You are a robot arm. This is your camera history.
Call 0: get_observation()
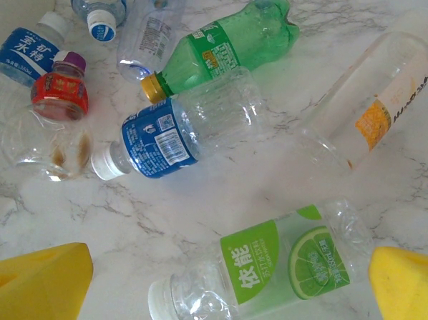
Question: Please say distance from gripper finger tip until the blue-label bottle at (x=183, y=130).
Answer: 5.9 inches

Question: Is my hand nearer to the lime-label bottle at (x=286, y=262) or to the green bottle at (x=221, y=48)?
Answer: The lime-label bottle

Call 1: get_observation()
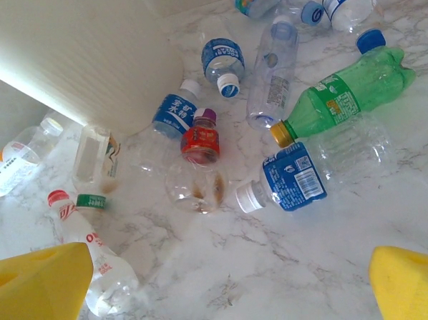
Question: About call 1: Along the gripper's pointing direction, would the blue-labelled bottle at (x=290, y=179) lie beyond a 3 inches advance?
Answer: Yes

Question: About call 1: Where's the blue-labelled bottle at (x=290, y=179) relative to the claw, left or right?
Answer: Right

